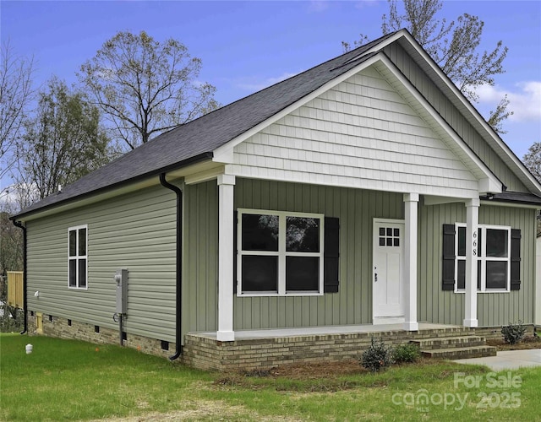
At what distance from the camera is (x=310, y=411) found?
7.21 meters

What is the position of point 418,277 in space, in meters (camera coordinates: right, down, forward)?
(3.09, 1.39, 13.95)

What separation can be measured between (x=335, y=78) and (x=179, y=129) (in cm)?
698

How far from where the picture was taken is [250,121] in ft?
34.1

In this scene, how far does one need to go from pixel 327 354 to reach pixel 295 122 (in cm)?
367

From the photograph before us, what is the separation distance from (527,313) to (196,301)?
8853 mm

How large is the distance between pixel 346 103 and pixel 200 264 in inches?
141

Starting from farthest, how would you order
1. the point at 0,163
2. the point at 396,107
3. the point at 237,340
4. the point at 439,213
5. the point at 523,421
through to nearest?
1. the point at 0,163
2. the point at 439,213
3. the point at 396,107
4. the point at 237,340
5. the point at 523,421

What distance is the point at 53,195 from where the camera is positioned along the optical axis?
18.9 meters

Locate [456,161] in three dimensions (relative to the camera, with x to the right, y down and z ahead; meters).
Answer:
(3.40, -0.91, 12.22)

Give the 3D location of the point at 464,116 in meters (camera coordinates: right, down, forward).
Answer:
(4.50, -2.21, 15.47)

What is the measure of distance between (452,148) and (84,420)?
8.09m

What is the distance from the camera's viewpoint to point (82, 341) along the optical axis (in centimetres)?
1498

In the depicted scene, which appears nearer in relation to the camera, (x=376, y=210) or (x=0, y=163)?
(x=376, y=210)

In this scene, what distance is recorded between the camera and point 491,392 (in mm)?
8289

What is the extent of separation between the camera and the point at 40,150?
3172 cm

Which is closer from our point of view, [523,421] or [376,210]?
[523,421]

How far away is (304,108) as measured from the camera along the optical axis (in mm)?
10578

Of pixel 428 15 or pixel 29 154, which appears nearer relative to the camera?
pixel 428 15

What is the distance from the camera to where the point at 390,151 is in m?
11.5

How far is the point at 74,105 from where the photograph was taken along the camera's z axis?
32.4 meters

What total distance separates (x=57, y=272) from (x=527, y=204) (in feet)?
37.9

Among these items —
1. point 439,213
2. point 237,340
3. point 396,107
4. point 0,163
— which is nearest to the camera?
point 237,340
